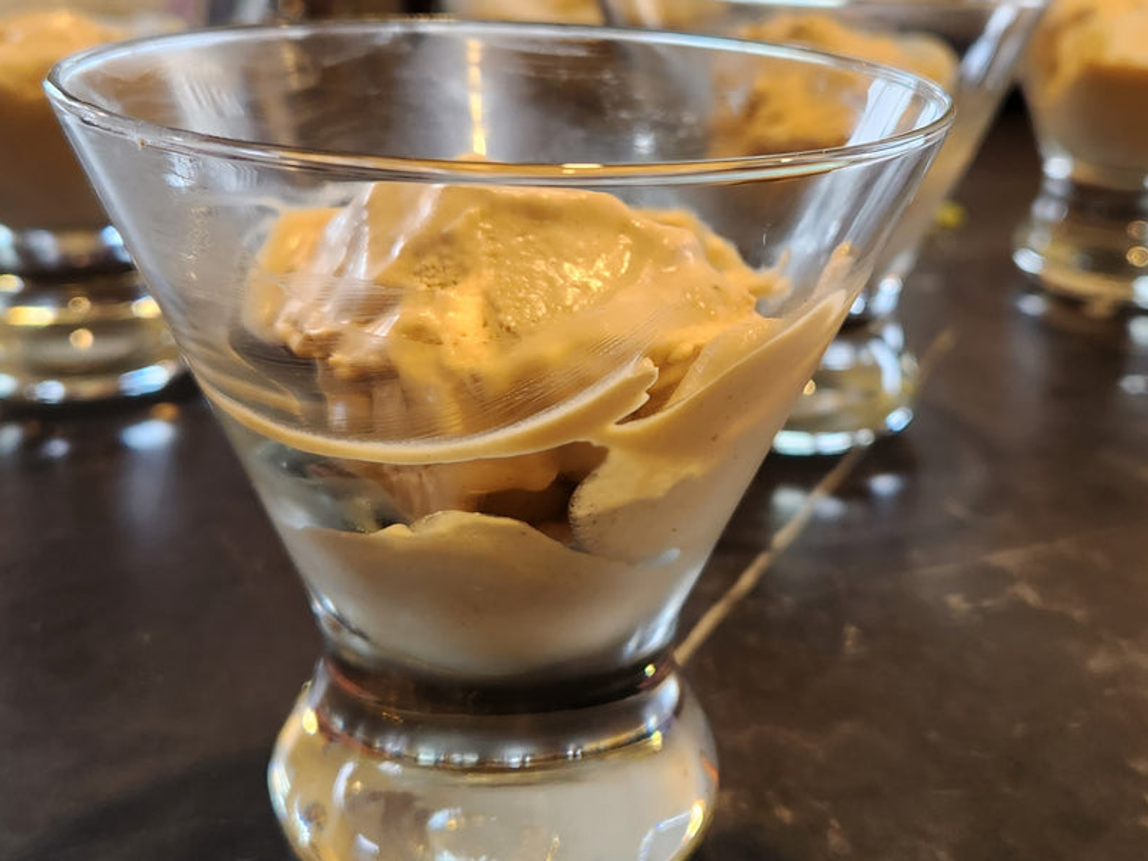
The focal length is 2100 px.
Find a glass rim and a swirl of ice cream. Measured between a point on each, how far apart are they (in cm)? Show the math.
Glass rim: pixel (487, 167), depth ≈ 22.7 cm
Swirl of ice cream: pixel (514, 415), depth ≈ 24.4 cm
Difference across the image ≈ 2.8 cm
Depth difference = 24.4 − 22.7 = 1.7 cm
Distance = √(difference across the image² + depth difference²) = √(2.8² + 1.7²) = 3.3 cm
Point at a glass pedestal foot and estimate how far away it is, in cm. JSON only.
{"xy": [494, 800], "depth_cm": 26.4}
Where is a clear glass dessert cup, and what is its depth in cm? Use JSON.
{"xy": [490, 405], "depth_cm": 24.4}
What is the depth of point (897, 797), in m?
0.29
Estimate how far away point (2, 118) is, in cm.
39.4
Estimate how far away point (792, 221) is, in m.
0.26
